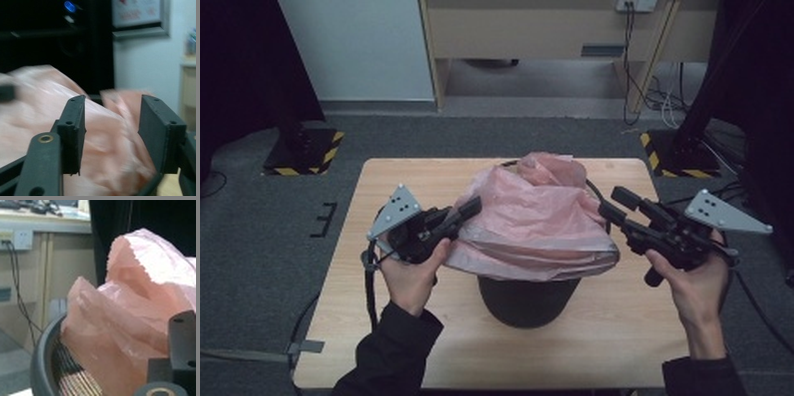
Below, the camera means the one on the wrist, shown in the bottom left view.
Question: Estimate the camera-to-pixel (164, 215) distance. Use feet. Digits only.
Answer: 5.0

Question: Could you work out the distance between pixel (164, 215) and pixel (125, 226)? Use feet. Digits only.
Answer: 0.6

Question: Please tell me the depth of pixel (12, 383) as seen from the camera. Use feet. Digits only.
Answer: 5.4

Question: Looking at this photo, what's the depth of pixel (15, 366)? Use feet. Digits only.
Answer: 5.9

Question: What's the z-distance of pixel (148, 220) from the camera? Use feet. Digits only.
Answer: 5.1

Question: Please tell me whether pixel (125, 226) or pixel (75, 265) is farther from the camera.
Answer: pixel (75, 265)

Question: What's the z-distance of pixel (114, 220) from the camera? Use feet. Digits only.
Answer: 5.1

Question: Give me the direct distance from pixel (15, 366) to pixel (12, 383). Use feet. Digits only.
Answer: 0.5

